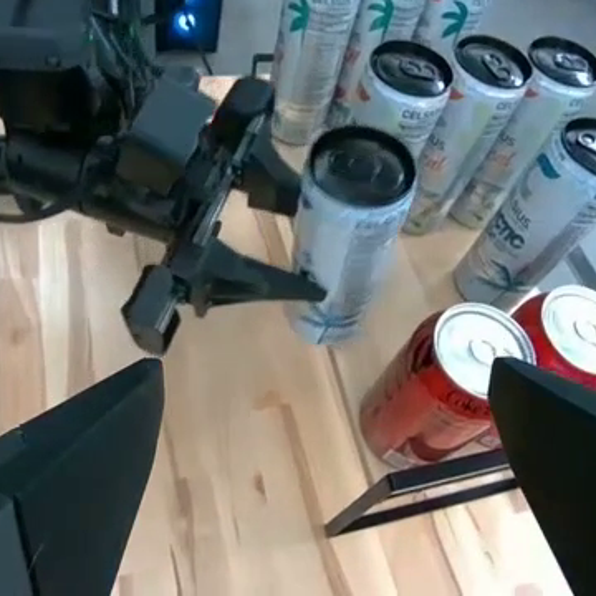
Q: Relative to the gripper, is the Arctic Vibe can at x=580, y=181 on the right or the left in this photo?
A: Right
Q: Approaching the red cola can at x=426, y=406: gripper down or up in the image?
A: Down
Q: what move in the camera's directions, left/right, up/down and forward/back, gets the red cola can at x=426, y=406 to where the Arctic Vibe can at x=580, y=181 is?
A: Right: 3.9 inches, then up: 4.9 inches, then forward: 1.3 inches
